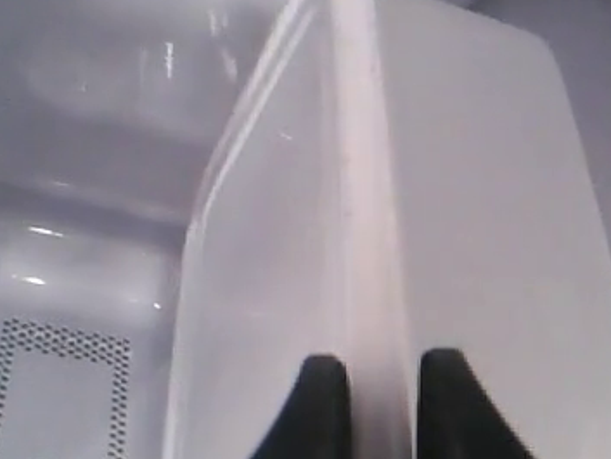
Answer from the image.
<question>Distance of pixel column 315, row 385 from the lens?</question>
<answer>Roughly 10.6 cm from the viewpoint.</answer>
<question>is pixel column 547, row 16 closer than 10 cm to the camera
Write 1 for yes and 0 for no.</question>
<answer>0</answer>
<question>What's the distance from my viewpoint to pixel column 212, row 23?</question>
<answer>39.1 cm or so.</answer>
<question>Which one is farther, camera-wise: pixel column 603, row 26 or pixel column 73, row 421?</question>
<answer>The farther one is pixel column 73, row 421.</answer>
<question>How far is it from pixel column 547, row 16 over to pixel column 33, row 40?</question>
<answer>About 22.6 cm apart.</answer>
<question>What depth would a depth sensor at the camera report for pixel column 33, row 264?</question>
<answer>Approximately 39.4 cm.</answer>
<question>How far are pixel column 315, row 385 and pixel column 603, row 26 from each other?</question>
<answer>That's roughly 17.1 cm.</answer>
